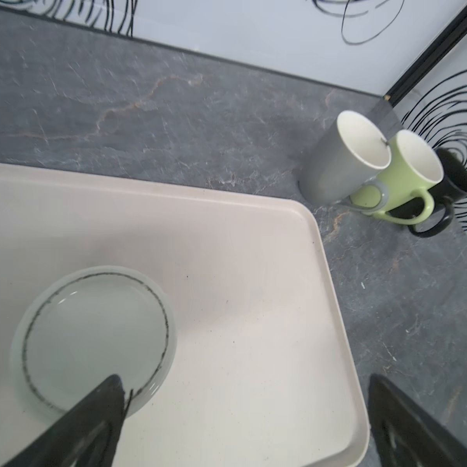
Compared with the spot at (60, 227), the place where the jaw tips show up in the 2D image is lower.
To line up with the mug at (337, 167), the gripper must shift right.
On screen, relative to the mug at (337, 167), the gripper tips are lower.
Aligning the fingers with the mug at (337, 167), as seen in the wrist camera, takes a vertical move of 0.018 meters up.
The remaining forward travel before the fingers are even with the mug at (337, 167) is 0.249 meters.
